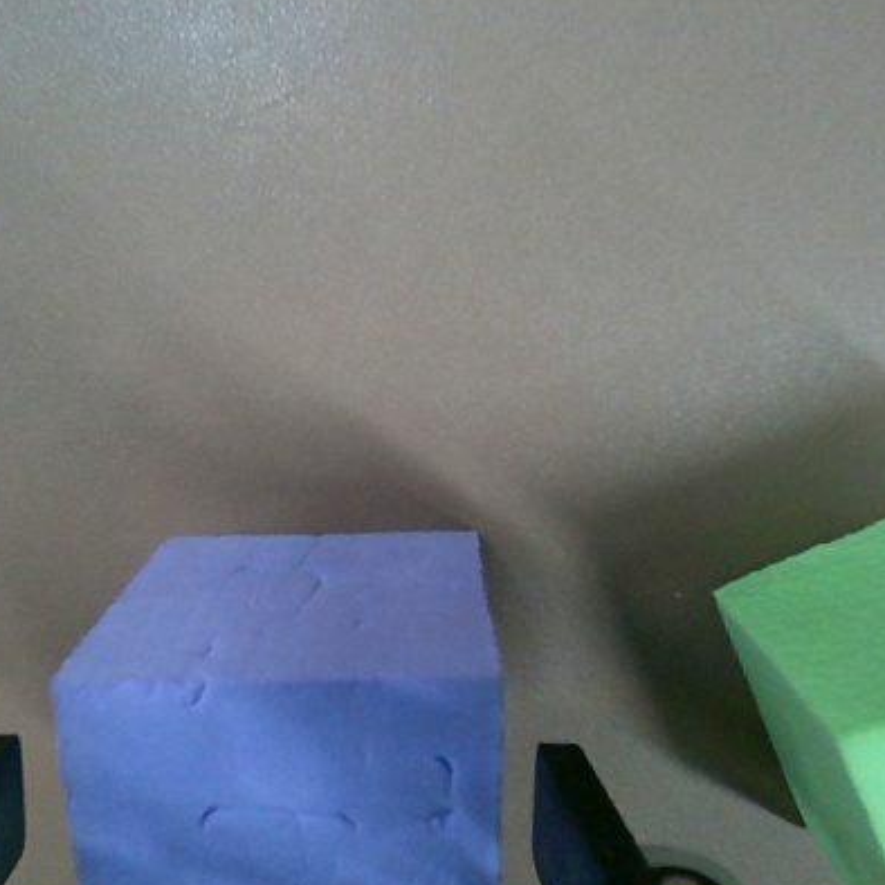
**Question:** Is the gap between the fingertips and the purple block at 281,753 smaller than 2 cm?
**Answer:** No

